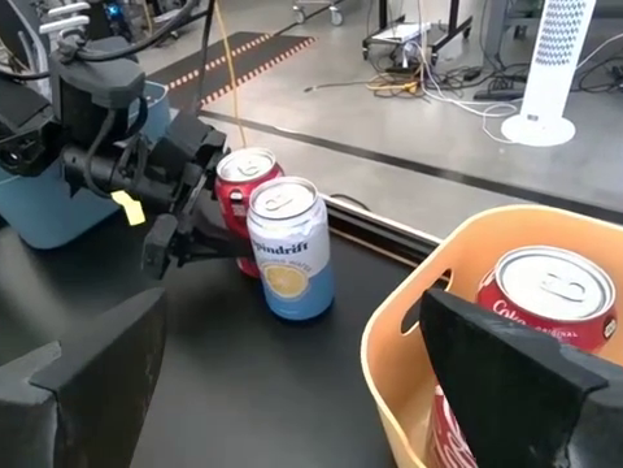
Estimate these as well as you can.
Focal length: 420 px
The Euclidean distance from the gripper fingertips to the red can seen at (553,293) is 186 millimeters.
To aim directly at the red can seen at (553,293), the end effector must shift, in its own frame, down.
